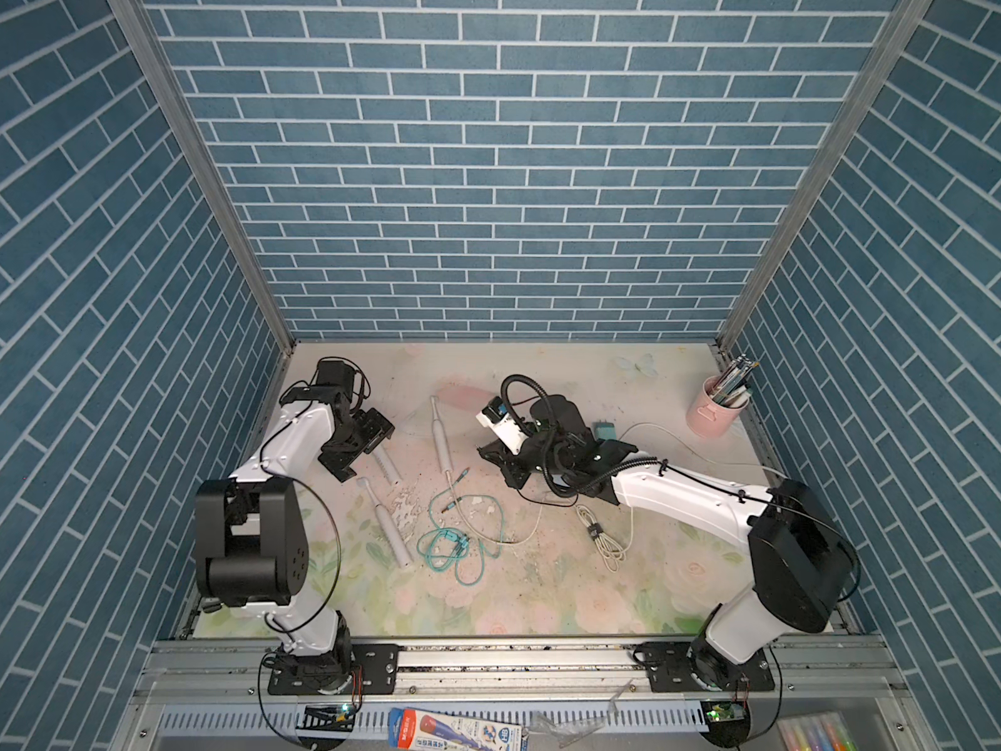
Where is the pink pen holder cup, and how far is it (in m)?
(705, 418), 1.002 m
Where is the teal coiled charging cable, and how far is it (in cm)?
(438, 546), 88.8 cm
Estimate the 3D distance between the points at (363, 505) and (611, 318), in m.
0.770
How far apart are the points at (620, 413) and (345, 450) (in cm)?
64.4
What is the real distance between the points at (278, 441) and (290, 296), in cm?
71.9
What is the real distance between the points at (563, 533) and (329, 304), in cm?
79.6
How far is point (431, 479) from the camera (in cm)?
97.9
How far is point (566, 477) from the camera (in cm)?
65.3
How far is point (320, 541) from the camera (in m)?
0.891
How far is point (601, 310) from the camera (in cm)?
119.5
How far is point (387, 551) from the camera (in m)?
0.879
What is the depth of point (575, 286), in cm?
113.8
